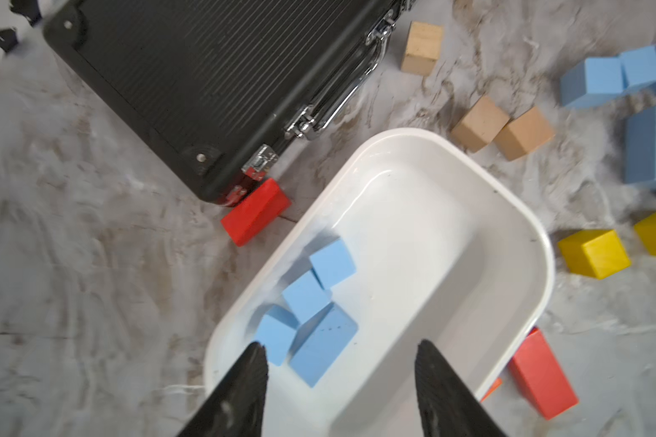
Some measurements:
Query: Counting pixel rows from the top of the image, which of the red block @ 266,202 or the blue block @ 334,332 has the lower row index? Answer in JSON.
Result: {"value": "the red block"}
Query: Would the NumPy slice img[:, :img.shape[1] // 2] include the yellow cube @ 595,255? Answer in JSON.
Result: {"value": "no"}
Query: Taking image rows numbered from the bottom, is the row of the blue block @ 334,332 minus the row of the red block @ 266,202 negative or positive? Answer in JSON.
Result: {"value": "negative"}
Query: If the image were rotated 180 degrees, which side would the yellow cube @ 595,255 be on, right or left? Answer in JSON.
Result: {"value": "left"}
